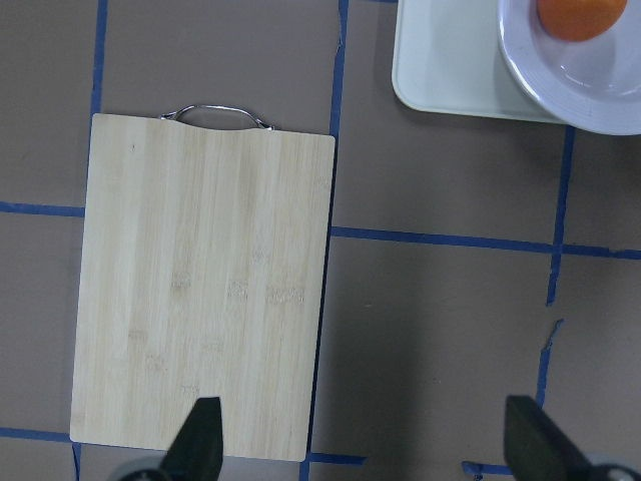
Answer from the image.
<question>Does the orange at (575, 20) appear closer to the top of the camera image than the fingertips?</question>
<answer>Yes</answer>
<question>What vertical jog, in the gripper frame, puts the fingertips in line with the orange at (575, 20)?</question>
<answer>Up: 22.2cm</answer>
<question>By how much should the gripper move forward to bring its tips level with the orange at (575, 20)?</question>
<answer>26.0cm</answer>
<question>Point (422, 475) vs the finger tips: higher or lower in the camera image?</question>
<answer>Lower</answer>
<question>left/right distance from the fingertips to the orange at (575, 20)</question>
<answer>Right: 20.5cm</answer>
